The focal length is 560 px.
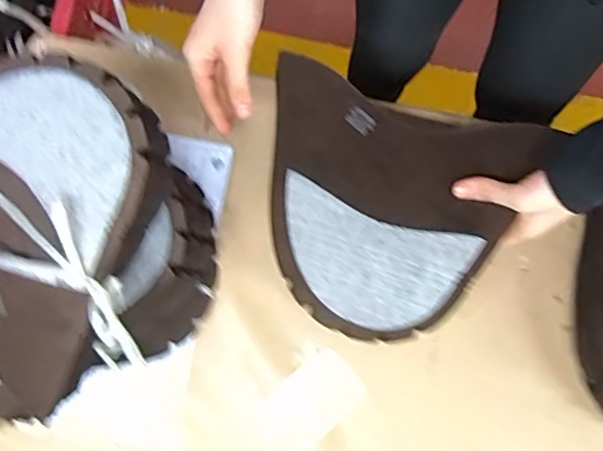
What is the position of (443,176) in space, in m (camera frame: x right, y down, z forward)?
(0.122, -0.043, 0.492)

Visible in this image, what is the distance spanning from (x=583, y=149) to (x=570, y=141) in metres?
0.019

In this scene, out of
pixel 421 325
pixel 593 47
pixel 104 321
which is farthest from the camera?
pixel 593 47

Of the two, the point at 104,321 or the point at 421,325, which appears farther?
the point at 421,325

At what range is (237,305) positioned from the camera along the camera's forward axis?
529mm

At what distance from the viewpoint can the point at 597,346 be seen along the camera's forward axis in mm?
493

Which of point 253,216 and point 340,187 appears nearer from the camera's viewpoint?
point 340,187

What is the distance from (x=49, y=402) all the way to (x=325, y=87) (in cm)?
34.5

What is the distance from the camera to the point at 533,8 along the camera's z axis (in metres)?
0.664

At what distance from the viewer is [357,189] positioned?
18.84 inches

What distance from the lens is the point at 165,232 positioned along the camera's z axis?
0.452 metres

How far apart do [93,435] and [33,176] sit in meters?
0.268

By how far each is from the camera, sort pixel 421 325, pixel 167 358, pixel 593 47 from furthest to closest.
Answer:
pixel 593 47 > pixel 167 358 > pixel 421 325

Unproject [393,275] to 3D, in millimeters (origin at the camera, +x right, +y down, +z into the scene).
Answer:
(74, 41, 465)

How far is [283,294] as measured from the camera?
0.531m

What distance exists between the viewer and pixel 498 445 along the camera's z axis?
1.767 ft

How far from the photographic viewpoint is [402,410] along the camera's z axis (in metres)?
0.531

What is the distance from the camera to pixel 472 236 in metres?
0.478

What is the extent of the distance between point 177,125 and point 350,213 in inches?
8.10

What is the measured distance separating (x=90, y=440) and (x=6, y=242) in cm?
22.7

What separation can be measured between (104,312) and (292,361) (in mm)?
205

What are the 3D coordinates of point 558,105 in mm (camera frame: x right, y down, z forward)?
(340, -160, 770)
